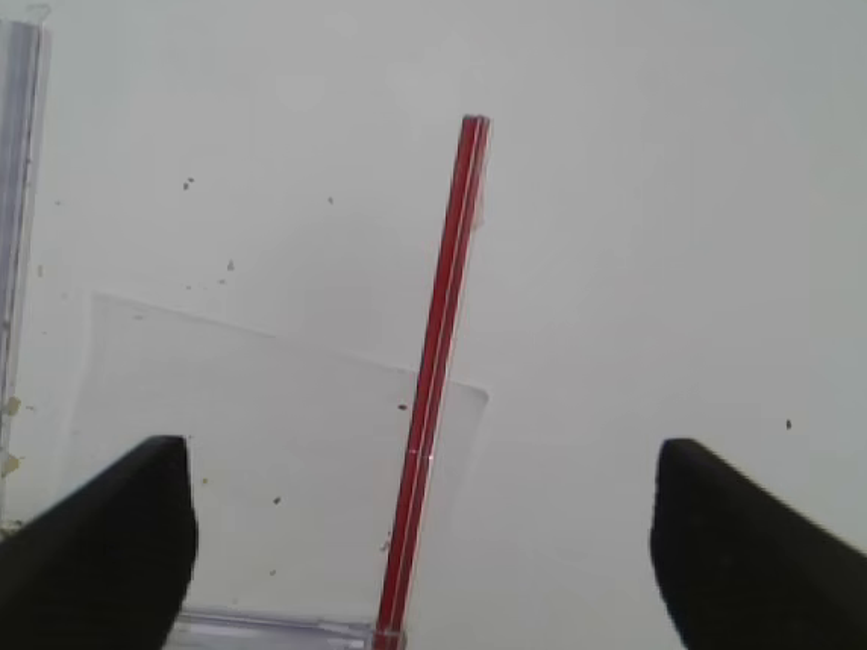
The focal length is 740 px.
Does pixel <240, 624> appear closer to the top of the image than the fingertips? no
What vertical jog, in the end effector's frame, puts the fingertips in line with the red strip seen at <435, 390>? 7.3 centimetres down
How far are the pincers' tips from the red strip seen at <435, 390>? 17.9 centimetres
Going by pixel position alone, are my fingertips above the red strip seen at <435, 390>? no
